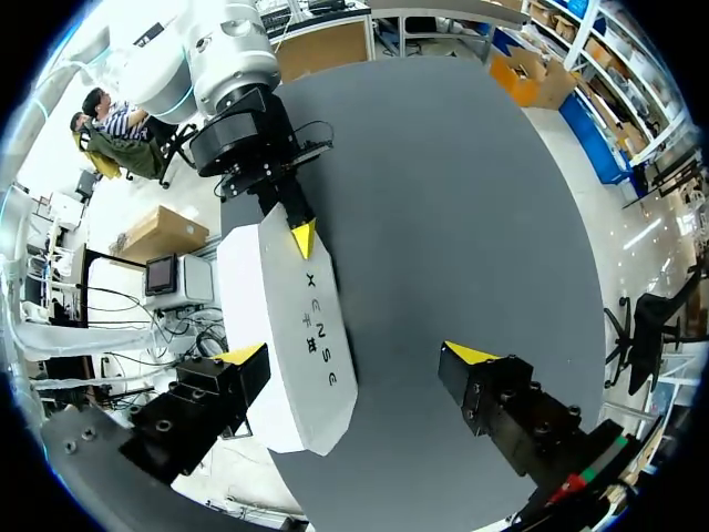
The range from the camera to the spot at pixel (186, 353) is 95.6 centimetres.
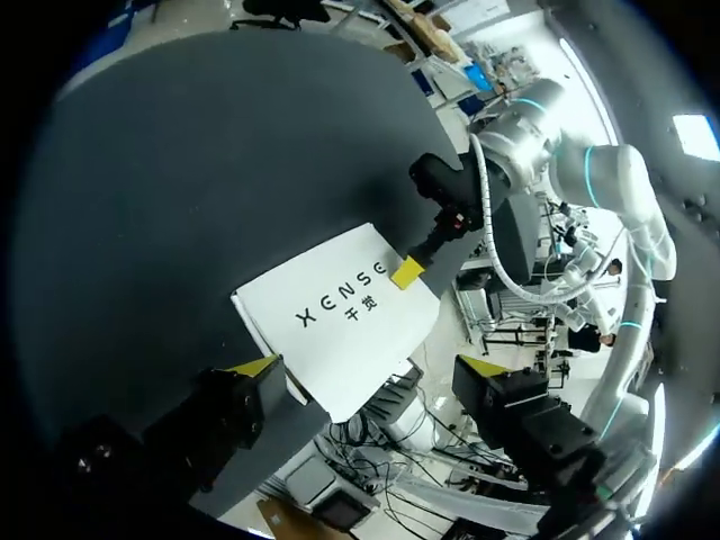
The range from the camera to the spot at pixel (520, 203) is 114.4 centimetres.
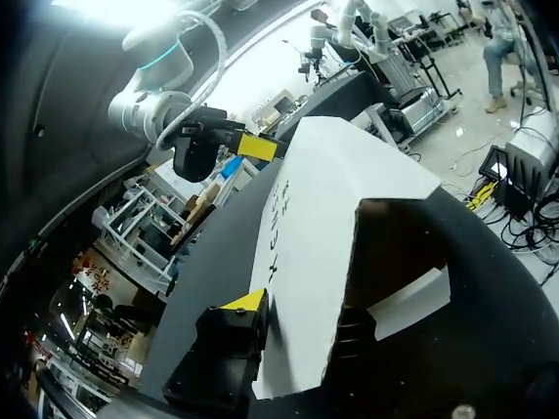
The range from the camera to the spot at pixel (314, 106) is 107.5 centimetres.
